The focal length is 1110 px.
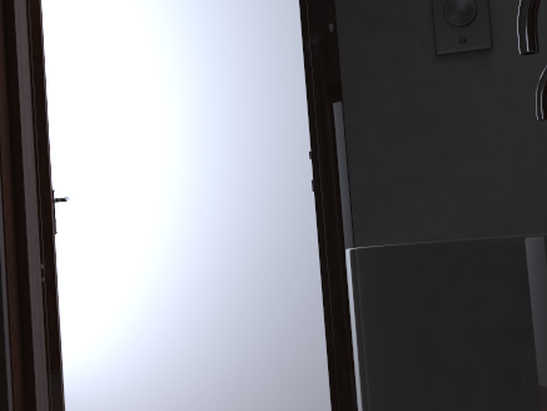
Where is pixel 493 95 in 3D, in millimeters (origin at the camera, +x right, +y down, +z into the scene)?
(427, -215, 2234)

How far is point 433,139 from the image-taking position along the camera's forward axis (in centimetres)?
226

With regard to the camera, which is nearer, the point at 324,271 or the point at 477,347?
the point at 477,347

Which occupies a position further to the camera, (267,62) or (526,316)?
(267,62)

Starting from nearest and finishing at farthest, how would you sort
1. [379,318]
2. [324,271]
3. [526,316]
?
[526,316]
[379,318]
[324,271]

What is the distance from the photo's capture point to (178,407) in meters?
4.03

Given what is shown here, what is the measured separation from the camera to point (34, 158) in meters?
2.62

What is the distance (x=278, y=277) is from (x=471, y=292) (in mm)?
3013

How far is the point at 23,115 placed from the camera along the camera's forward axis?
8.48 ft

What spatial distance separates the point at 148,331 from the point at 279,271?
545mm

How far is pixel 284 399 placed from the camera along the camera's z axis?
394cm

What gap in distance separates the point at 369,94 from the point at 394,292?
132 centimetres

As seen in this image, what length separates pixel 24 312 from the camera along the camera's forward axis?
2.55 metres

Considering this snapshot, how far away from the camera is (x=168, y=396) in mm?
4044

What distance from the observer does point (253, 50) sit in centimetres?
401

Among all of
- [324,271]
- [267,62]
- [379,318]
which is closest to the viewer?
[379,318]

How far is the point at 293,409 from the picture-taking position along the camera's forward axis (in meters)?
3.93

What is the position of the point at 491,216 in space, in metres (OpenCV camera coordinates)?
(0.42, 0.02, 2.23)

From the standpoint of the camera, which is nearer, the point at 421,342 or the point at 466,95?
the point at 421,342

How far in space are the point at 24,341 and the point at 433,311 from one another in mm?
1740

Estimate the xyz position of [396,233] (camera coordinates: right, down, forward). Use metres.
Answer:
(0.24, 0.06, 2.27)

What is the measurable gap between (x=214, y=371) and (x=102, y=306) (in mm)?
493

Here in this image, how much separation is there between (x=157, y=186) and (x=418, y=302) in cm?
314
